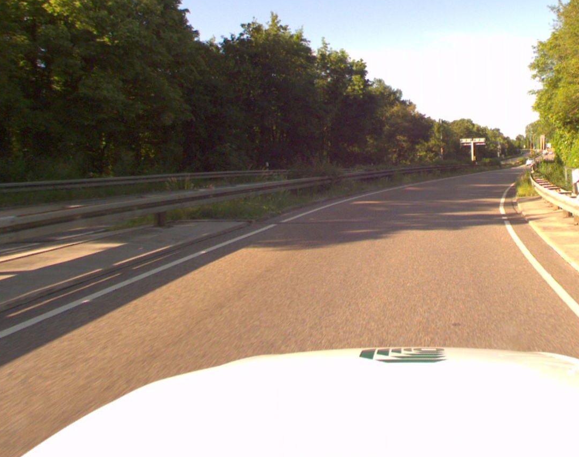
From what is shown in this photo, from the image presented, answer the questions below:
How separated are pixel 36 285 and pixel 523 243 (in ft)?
23.3

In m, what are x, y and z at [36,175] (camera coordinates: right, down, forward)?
(-9.52, -2.21, 22.44)

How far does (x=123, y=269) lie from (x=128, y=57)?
18.8 metres

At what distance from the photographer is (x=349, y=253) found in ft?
26.7

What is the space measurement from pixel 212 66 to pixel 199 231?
25745 millimetres

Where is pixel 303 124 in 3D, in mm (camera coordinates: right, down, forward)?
(1250, -8059, 40501)

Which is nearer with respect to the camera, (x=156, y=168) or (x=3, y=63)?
(x=3, y=63)

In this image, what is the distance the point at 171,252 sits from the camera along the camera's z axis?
8444mm

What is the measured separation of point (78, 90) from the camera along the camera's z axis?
25.3 metres

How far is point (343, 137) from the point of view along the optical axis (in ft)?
161

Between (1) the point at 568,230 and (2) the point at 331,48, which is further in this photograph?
(2) the point at 331,48

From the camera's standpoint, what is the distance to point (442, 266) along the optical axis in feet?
23.2

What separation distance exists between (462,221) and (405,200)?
5.43 meters

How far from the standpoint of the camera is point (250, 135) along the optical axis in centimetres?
3735

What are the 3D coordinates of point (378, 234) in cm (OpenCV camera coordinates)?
(173, 12, 985)

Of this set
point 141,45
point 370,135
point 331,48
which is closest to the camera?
point 141,45

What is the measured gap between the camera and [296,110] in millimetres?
39712

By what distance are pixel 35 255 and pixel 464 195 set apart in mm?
14980

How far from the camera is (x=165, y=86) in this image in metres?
26.0

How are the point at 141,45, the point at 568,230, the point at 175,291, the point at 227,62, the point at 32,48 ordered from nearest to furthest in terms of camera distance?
the point at 175,291 < the point at 568,230 < the point at 32,48 < the point at 141,45 < the point at 227,62

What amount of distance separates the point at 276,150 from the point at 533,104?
754 inches

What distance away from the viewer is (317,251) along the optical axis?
8.34m

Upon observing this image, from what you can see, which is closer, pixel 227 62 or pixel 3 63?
pixel 3 63
